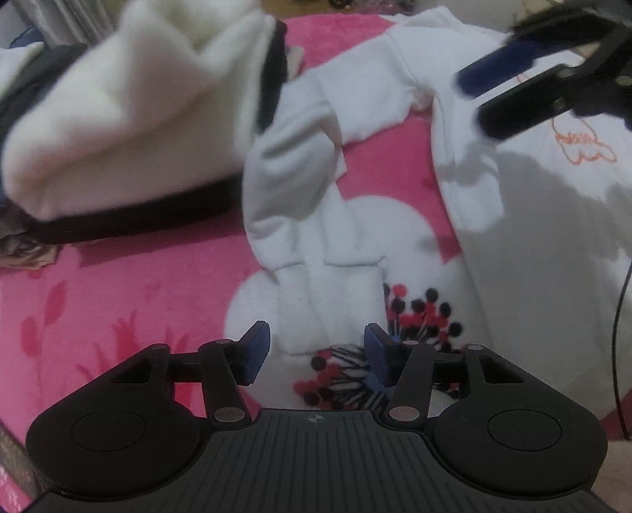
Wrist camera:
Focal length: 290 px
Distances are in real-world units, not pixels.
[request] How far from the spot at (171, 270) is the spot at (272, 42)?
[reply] Taking depth into account, the spot at (272, 42) and the spot at (171, 270) are 20.9 centimetres apart.
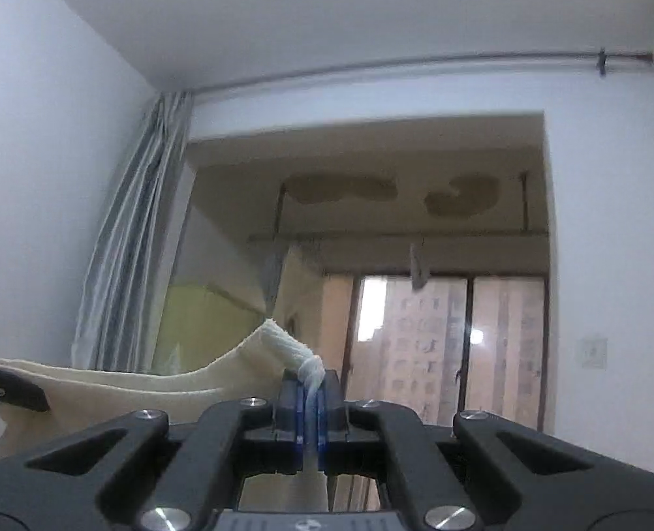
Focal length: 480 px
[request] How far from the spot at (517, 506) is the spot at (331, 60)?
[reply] Taking depth into account, the spot at (331, 60) and the spot at (517, 506) are 211.6 centimetres apart.
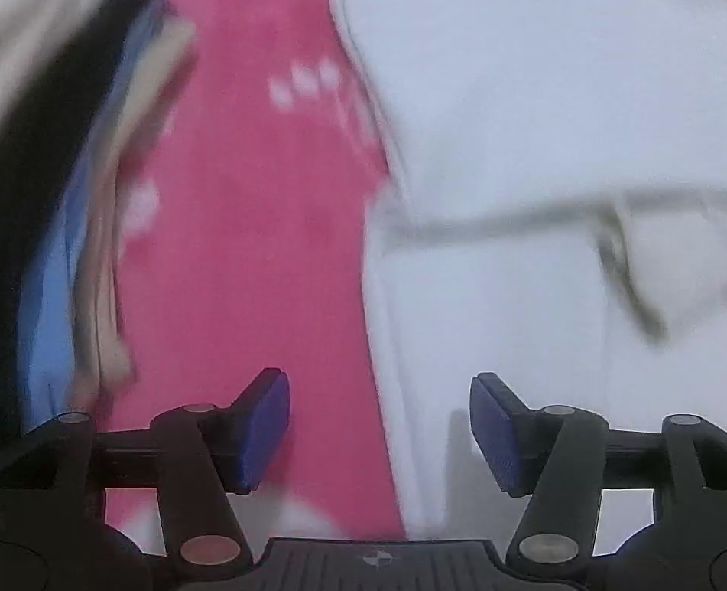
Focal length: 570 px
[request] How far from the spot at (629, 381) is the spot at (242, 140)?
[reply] Taking depth into account, the spot at (242, 140) and the spot at (629, 381) are 19.5 centimetres apart.
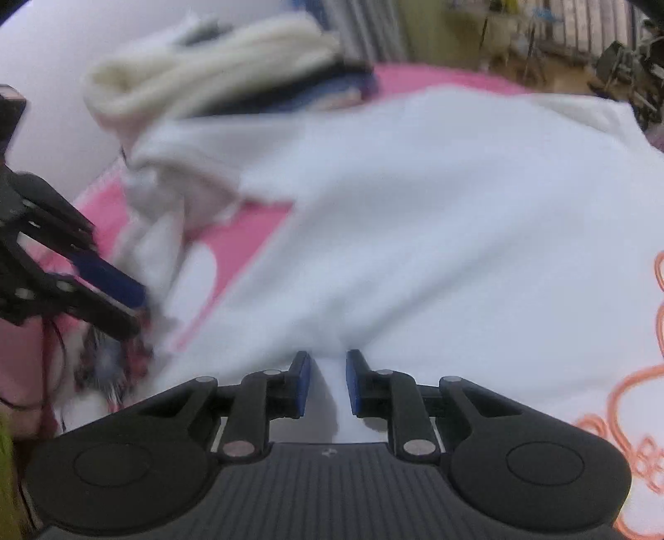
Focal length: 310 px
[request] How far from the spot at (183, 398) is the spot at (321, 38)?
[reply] Taking depth into account, the spot at (321, 38) and the spot at (183, 398) are 30.3 centimetres apart.
